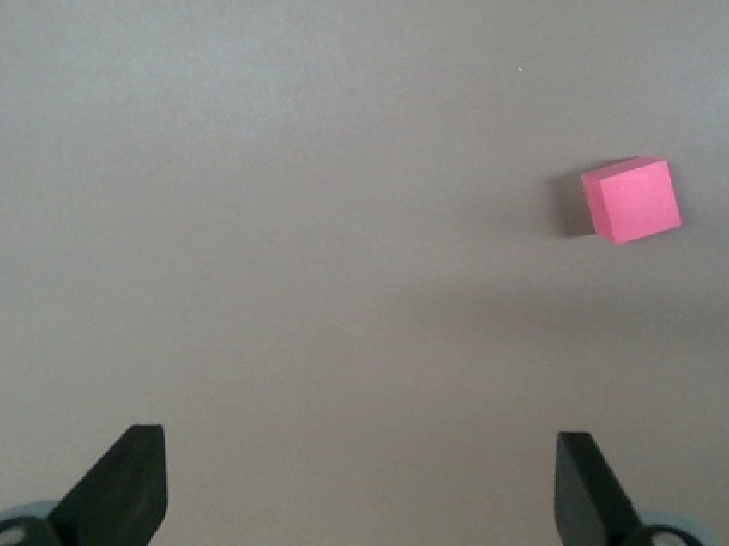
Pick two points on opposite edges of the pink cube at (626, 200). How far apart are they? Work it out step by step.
Physical size ≈ 7.0 cm
Endpoints: (592, 210), (673, 188)
Size in the image = √((673 − 592)² + (210 − 188)²) = 84 px
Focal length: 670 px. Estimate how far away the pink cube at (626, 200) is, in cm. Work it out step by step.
Distance from the camera = focal length × physical size ÷ size in the image = 670 × 7.0 ÷ 84 = 55.8 cm
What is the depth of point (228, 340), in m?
0.65
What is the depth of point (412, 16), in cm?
60.7
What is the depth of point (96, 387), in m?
0.66
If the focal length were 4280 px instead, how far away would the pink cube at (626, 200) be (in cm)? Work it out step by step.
Distance from the camera = focal length × physical size ÷ size in the image = 4280 × 7.0 ÷ 84 = 356.7 cm
